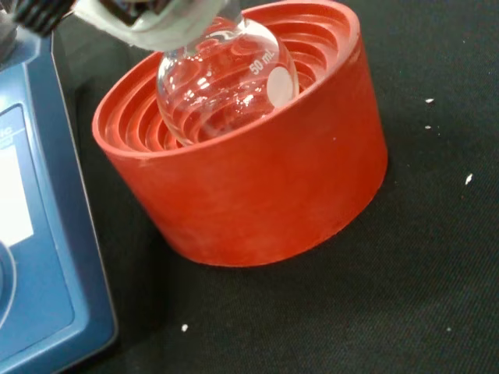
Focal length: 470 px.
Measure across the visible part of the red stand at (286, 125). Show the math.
Real size ≈ 8.2 cm
Edges: (136, 195), (372, 86)
Size in the image = sqrt((372 - 136)^2 + (195 - 86)^2) = 260 px
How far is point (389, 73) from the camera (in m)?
0.214
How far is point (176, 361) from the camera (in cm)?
13.6
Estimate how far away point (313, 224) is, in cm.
14.6
